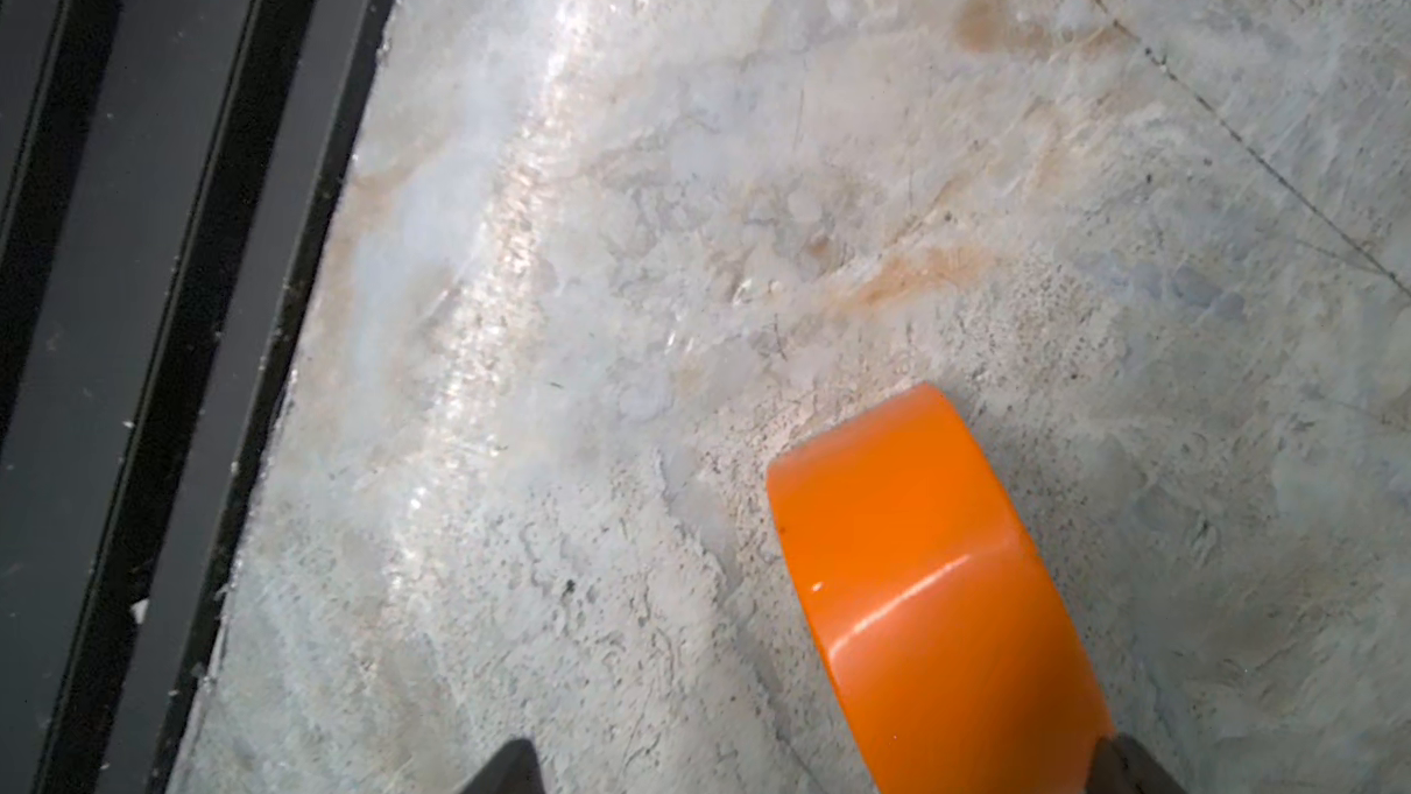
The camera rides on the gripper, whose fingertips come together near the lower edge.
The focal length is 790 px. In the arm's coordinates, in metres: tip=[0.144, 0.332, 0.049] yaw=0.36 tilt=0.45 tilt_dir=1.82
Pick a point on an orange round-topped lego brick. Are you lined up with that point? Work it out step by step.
Orange round-topped lego brick: pixel (932, 619)
Going straight down, the gripper lands at: (788, 644)
Offset right in the picture ≈ 0.018 m
Offset up in the picture ≈ 0.016 m
Picture right, in the arm's axes = (cos(yaw), sin(yaw)) = (cos(0.36), sin(0.36)) = (0.936, 0.352)
Picture up, in the arm's axes = (-sin(yaw), cos(yaw)) = (-0.352, 0.936)
Move = offset right × picture right + offset up × picture up = 0.018 × (0.936, 0.352) + 0.016 × (-0.352, 0.936) = (0.011, 0.021) m
Goal = tip + move = (0.144, 0.332) + (0.011, 0.021) = (0.155, 0.353) m
Distance to move = √(0.011² + 0.021²) = 0.024 m
Lined up (within 0.02 m)? 0.024 ≥ 0.02, so no
